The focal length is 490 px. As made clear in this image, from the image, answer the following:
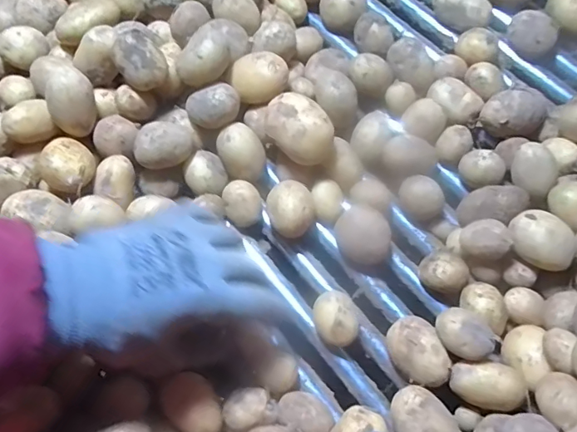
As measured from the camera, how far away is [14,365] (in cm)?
23.3

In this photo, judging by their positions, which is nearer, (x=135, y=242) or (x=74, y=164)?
(x=135, y=242)

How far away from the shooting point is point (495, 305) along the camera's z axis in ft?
1.20

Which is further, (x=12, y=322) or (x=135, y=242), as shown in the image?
(x=135, y=242)

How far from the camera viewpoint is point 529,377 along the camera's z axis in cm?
34.7

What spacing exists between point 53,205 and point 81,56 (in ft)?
0.43

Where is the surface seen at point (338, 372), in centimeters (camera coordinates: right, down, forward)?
(3.9, 12.2, 38.1)

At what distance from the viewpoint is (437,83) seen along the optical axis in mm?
462

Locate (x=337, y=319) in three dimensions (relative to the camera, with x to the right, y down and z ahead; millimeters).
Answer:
(37, 78, 370)

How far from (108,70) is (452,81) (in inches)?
12.27

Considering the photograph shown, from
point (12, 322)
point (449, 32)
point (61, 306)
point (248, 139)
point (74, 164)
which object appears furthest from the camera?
point (449, 32)

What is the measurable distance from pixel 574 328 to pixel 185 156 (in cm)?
32.2

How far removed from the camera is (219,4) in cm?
46.5

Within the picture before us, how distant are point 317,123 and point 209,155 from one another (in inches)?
4.04

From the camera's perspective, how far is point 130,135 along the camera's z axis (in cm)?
41.9

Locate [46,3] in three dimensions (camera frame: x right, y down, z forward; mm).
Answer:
(-247, -217, 501)

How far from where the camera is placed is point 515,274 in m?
0.39

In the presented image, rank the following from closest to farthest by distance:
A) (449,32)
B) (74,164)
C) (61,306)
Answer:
(61,306) < (74,164) < (449,32)

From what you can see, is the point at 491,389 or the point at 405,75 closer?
the point at 491,389

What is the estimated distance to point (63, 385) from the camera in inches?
13.52

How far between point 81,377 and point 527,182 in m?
0.37

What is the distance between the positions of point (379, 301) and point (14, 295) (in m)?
0.27

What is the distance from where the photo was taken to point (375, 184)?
0.42m
